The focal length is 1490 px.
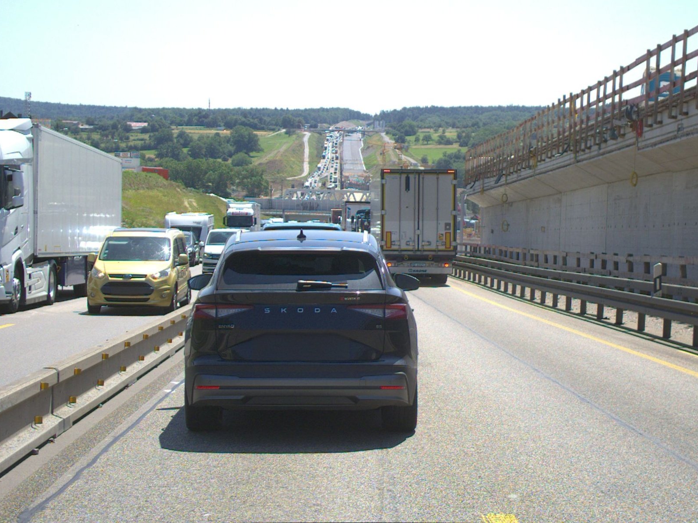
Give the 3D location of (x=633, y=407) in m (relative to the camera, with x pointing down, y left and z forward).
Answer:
(1.35, -2.64, 13.89)

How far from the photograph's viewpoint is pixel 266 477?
956cm

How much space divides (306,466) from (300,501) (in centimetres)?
146

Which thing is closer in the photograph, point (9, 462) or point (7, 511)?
point (7, 511)

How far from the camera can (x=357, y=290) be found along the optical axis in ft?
35.1

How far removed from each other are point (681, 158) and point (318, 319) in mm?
28996

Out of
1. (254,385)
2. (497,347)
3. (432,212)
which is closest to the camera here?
(254,385)

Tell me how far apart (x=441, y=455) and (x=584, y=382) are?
6009 millimetres

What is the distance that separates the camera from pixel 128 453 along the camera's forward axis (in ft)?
34.8

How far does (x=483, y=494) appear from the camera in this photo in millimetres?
9102

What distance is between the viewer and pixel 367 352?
10720 mm

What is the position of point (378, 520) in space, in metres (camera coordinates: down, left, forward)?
(1.39, -0.16, 8.10)

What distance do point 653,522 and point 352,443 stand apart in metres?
3.41

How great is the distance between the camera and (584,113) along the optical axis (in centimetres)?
4998

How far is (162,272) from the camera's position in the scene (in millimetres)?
31002

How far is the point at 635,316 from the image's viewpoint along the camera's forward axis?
94.2 feet

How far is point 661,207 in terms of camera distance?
43439 mm

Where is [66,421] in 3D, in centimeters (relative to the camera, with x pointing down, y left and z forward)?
(124, 219, 1159)

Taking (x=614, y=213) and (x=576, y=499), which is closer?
(x=576, y=499)

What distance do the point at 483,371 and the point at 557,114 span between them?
4030 cm

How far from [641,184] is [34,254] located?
22.1 m

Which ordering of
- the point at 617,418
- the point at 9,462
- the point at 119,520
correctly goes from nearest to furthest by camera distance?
1. the point at 119,520
2. the point at 9,462
3. the point at 617,418

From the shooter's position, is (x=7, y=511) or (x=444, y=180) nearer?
(x=7, y=511)
